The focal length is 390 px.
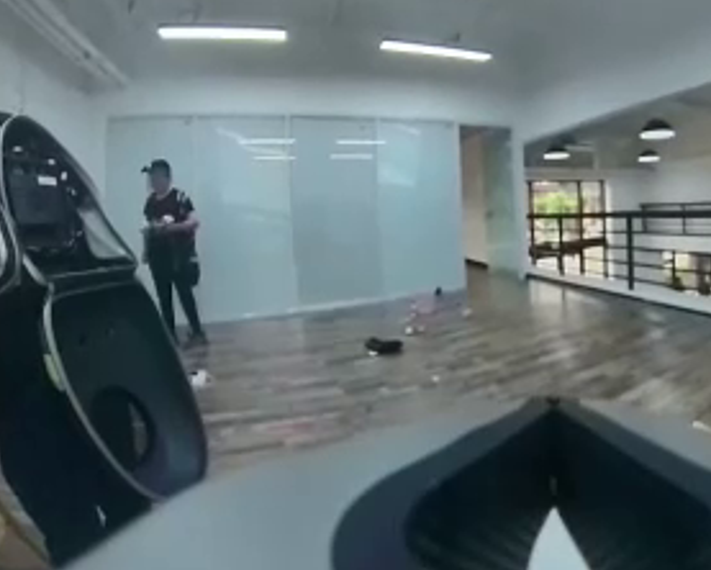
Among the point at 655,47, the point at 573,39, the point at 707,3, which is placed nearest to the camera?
the point at 707,3

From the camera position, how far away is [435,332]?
342.2cm

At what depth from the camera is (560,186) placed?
14.886ft

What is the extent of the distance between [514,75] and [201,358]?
4.976 metres

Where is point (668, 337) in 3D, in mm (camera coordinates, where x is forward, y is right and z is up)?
(2205, 2185, -487)

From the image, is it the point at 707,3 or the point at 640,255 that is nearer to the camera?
the point at 707,3

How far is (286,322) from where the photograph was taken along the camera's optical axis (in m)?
4.408

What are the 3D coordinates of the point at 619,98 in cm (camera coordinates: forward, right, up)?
(291.7, 247.3, 186.6)

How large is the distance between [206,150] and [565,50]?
4302 mm

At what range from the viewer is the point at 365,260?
476.9 centimetres

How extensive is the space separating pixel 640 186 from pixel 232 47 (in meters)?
5.464

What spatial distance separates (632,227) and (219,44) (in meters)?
5.161

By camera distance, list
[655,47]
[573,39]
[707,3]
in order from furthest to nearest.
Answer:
[573,39], [655,47], [707,3]

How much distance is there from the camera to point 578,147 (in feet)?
14.215

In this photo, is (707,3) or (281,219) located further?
(281,219)

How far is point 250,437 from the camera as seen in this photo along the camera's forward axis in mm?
2178

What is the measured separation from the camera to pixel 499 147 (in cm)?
508.0

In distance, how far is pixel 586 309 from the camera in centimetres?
326.0

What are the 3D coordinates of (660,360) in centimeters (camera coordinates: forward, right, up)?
(194.7, 184.9, -57.6)

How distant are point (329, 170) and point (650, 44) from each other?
370.5 cm

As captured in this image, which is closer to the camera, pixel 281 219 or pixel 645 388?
pixel 645 388

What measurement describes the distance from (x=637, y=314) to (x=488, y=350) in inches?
57.62

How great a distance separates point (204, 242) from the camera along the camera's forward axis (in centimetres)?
455.3
